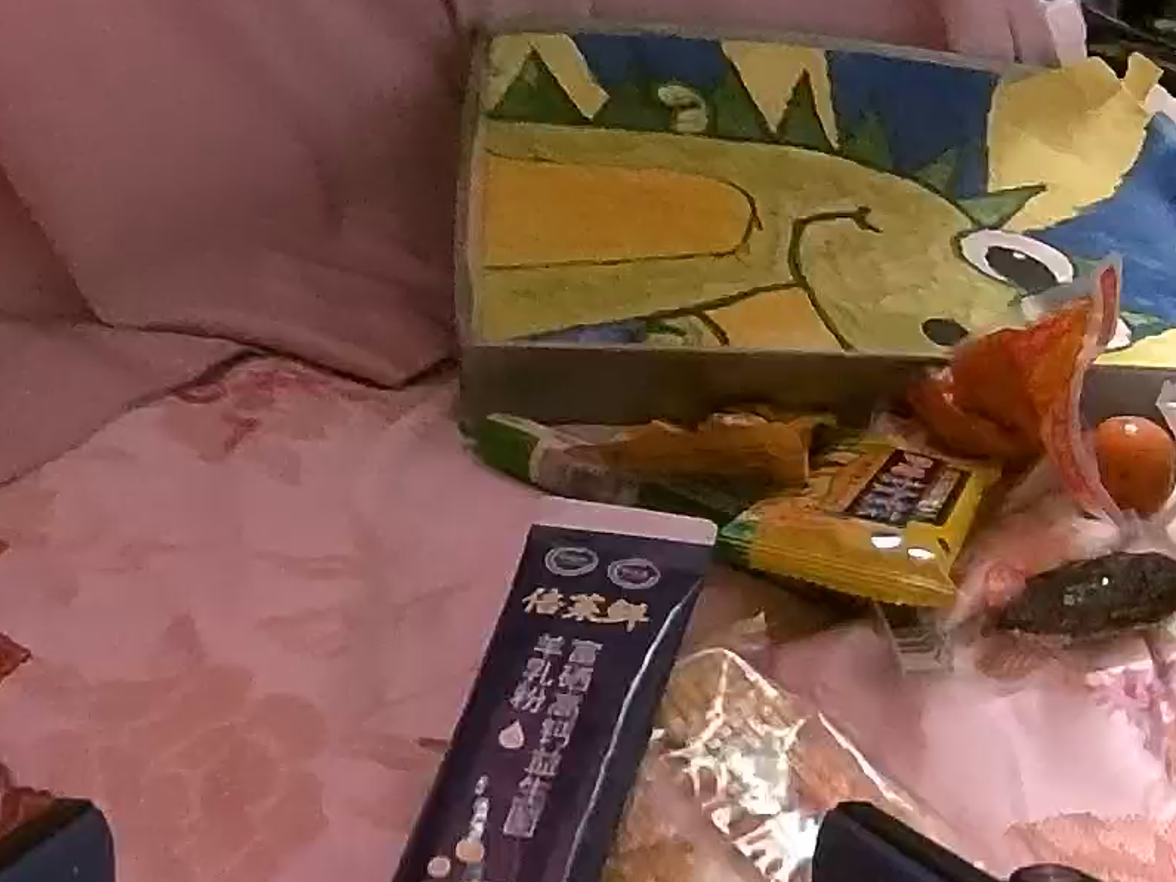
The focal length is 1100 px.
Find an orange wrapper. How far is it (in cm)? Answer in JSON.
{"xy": [1037, 391], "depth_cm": 27.9}
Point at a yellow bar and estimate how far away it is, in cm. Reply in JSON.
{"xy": [866, 509], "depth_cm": 26.4}
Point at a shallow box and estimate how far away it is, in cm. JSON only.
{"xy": [755, 215], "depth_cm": 44.2}
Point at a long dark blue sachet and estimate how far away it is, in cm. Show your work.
Pixel: (549, 762)
Edge pixels: (435, 778), (607, 851)
Size in pixels = √((607 - 435)² + (851 - 778)²) = 187 px
Physical size ≈ 3.6 cm
Depth = focal length × physical size / size in pixels = 1100 × 3.6 / 187 = 21.2 cm
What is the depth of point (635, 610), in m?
0.239
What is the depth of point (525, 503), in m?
0.321
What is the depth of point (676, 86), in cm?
49.9
